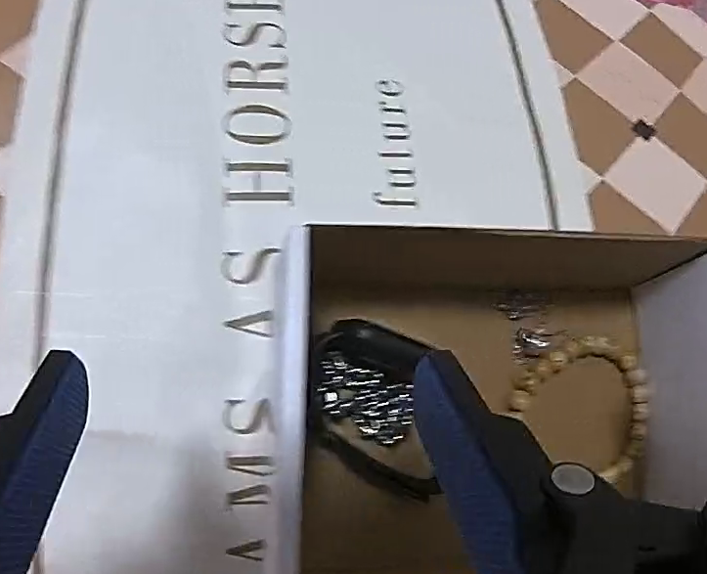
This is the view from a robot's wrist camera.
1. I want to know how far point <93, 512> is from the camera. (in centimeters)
Estimated at 20.3 cm.
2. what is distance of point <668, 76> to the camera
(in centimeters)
Approximately 32.1 cm.
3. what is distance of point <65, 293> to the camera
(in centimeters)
Roughly 22.0 cm from the viewpoint.
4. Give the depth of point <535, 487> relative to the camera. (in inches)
The camera is 3.3 in from point <535, 487>.
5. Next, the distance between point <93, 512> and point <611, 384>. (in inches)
Somewhere around 8.9 in.
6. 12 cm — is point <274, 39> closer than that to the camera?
no
